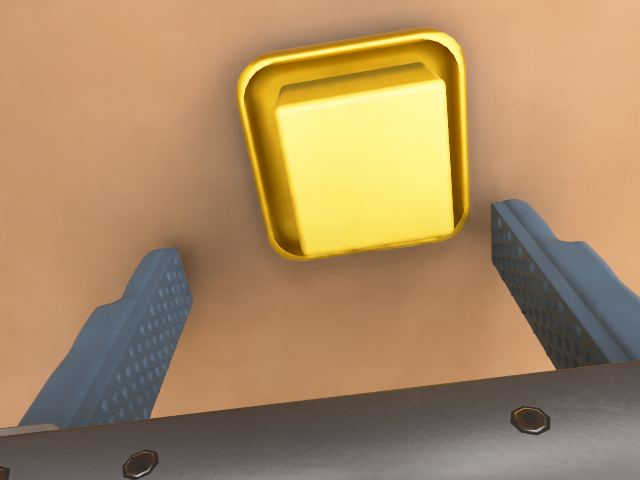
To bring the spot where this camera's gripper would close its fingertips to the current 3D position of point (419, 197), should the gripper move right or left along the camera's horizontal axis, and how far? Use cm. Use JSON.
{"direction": "right", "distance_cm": 2.0}

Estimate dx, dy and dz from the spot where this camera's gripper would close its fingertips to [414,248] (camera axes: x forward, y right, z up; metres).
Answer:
(0.012, 0.026, 0.001)

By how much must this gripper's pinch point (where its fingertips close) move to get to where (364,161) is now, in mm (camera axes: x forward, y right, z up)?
(-35, 6, 23)

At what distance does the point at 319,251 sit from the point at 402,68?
52 millimetres

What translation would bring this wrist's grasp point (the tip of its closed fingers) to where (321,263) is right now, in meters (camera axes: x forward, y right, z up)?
(0.014, -0.004, -0.004)

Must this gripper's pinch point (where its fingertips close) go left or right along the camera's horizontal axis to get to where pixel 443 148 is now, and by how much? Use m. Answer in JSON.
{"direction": "right", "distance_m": 0.025}

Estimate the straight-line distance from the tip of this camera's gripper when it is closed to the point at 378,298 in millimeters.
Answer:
30

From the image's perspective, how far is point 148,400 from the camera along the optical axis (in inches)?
4.99

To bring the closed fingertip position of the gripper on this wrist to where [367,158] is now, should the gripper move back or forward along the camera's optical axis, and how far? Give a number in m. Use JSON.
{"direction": "back", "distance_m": 0.035}

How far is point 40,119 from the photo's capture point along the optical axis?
0.156 meters

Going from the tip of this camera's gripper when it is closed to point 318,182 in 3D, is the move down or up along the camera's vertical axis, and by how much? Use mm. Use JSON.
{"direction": "up", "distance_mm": 18}

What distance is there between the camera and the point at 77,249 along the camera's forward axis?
175 millimetres

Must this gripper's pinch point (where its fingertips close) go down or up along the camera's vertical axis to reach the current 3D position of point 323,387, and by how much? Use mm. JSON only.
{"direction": "down", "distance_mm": 51}

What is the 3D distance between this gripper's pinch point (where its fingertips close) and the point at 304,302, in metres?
0.029

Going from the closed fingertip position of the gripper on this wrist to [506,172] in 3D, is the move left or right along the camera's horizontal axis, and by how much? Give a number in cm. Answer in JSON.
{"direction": "right", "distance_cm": 5.2}

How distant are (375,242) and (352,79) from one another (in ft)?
0.138

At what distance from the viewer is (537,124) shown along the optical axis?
0.517 ft

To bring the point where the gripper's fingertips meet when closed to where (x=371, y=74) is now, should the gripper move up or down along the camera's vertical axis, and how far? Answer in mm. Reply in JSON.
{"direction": "up", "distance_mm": 47}

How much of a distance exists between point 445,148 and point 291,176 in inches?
1.47

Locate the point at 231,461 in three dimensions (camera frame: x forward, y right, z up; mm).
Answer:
(69, -11, -28)
